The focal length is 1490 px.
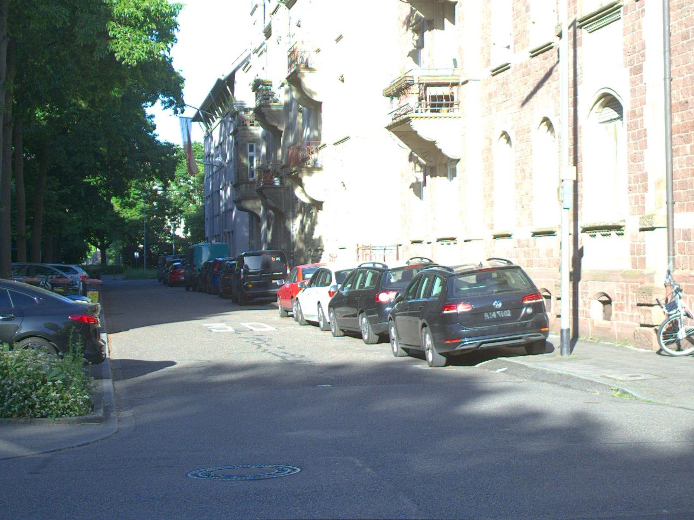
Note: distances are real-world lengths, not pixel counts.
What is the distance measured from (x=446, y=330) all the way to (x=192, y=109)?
49855mm

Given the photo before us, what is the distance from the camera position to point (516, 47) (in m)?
31.2

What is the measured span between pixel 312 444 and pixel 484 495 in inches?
130

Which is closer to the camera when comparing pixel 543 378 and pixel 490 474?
pixel 490 474

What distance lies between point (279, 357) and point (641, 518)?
16.0 meters

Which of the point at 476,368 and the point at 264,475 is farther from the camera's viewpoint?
the point at 476,368

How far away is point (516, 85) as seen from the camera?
30.5 meters

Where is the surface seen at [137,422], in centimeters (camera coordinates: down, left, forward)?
(162, 210, 1490)

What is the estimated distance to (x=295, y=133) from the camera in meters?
66.2

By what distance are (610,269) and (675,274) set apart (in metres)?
2.50

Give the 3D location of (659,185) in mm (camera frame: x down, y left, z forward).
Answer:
(-1093, -4628, 21960)

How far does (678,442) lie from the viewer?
11.3 meters

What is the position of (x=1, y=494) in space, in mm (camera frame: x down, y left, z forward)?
(1447, 2141, 9246)

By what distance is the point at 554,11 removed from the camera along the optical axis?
28.3 metres

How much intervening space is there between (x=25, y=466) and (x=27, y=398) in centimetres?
371

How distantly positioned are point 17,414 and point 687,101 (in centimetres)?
1126

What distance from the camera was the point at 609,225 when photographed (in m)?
24.1

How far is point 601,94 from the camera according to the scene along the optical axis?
24.4 m

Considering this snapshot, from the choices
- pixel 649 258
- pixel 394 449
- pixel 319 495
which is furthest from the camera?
pixel 649 258

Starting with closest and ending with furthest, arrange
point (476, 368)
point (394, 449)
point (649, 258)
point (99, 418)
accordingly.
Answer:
point (394, 449), point (99, 418), point (476, 368), point (649, 258)

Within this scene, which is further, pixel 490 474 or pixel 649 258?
pixel 649 258

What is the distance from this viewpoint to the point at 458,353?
2133cm

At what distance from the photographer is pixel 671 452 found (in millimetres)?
10715
